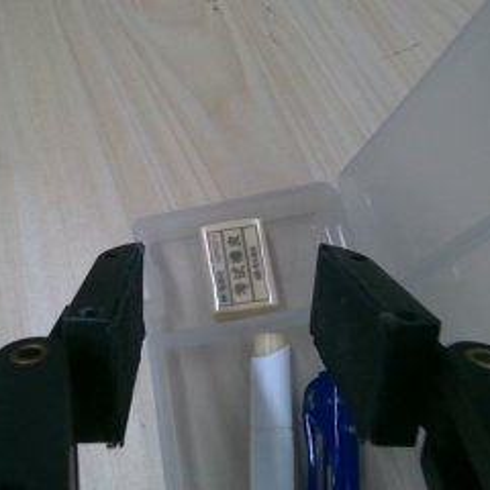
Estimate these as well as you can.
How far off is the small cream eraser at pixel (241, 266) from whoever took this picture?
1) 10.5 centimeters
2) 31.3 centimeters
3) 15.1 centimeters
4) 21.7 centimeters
3)
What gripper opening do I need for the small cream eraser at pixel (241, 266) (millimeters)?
19 millimeters
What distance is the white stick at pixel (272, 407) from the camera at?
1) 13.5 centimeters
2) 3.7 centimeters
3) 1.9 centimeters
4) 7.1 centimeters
1)
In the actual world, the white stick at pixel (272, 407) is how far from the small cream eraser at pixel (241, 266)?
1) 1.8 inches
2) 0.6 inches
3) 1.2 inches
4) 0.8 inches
1)
